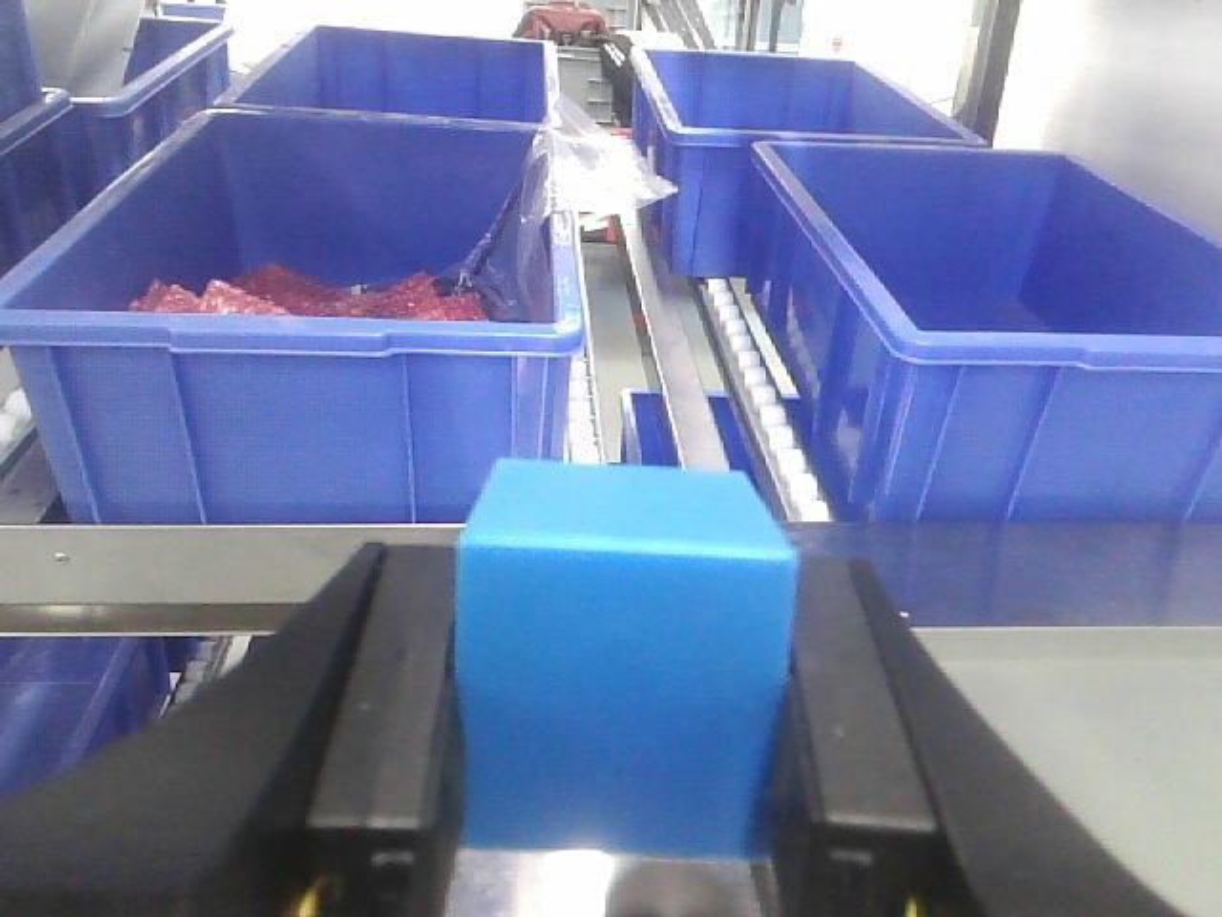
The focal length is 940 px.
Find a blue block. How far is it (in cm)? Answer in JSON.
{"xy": [625, 593], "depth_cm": 9.2}
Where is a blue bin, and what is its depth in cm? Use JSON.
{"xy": [1058, 396], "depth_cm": 61.5}
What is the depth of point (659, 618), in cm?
9.3
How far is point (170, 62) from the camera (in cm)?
107.6
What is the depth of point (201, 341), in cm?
53.6
